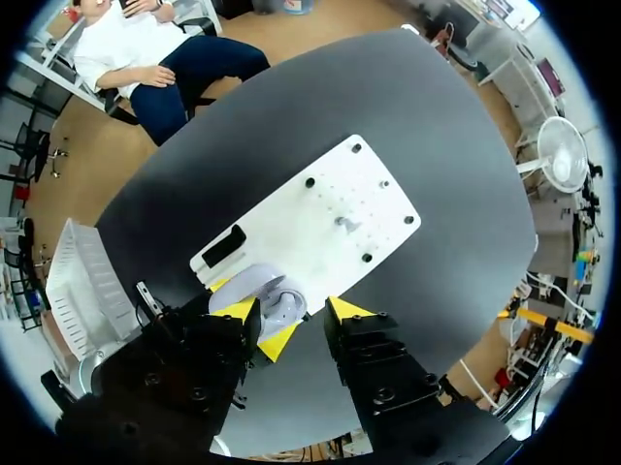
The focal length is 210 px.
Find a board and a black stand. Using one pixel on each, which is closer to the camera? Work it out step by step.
Board: pixel (320, 218), depth ≈ 25.7 cm
Black stand: pixel (224, 246), depth ≈ 23.2 cm
Comparison: 23.2 < 25.7
Closer to the camera: black stand
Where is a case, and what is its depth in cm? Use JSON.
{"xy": [265, 294], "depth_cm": 10.7}
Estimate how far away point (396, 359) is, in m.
0.06
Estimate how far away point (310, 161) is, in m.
0.27
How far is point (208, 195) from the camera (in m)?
0.27
